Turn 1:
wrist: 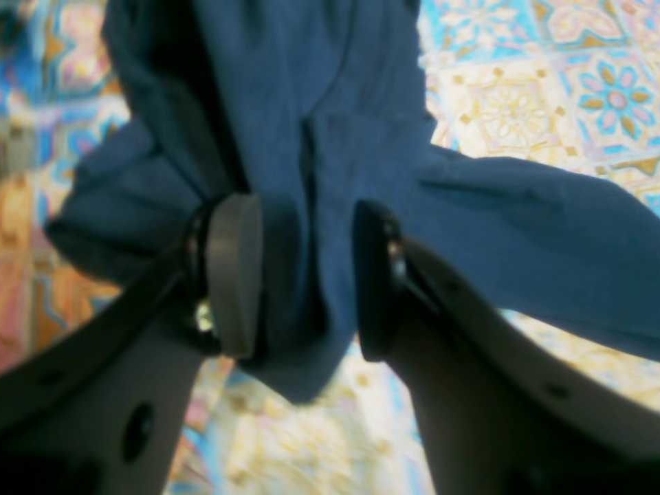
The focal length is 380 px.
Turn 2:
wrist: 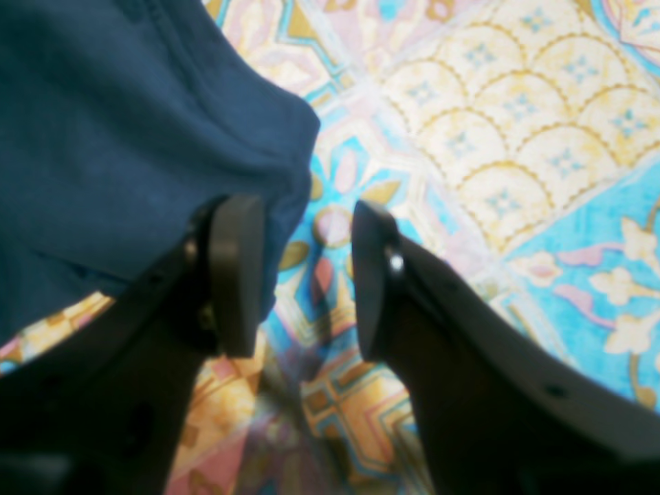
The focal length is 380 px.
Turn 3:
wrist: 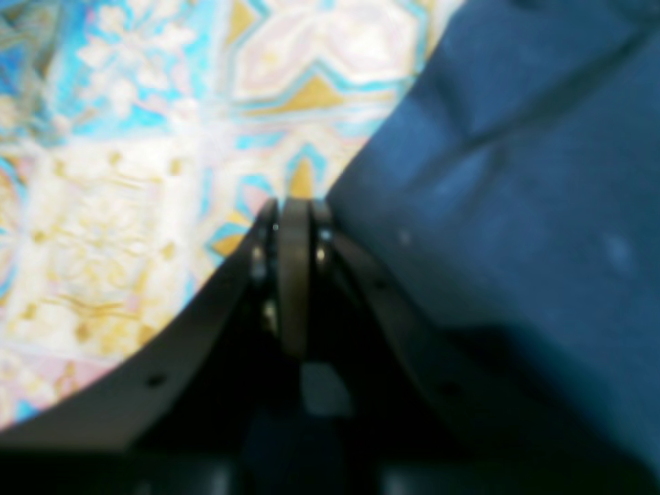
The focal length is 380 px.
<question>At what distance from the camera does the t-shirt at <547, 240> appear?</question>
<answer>About 10.3 cm from the camera.</answer>
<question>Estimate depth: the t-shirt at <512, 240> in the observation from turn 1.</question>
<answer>Its depth is about 23.0 cm.</answer>
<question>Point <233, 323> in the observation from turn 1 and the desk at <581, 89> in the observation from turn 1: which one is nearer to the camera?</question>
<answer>Point <233, 323> in the observation from turn 1 is in front.</answer>
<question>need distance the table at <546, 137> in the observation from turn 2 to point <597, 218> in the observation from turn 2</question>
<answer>About 3.6 cm, straight-line.</answer>
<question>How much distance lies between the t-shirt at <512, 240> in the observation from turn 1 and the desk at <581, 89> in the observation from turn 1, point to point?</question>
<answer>The distance is about 15.5 cm.</answer>
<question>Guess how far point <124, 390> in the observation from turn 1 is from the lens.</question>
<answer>I'd estimate 6.2 cm.</answer>
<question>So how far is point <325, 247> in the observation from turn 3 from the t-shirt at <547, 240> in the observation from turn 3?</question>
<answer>It's about 5.8 cm.</answer>
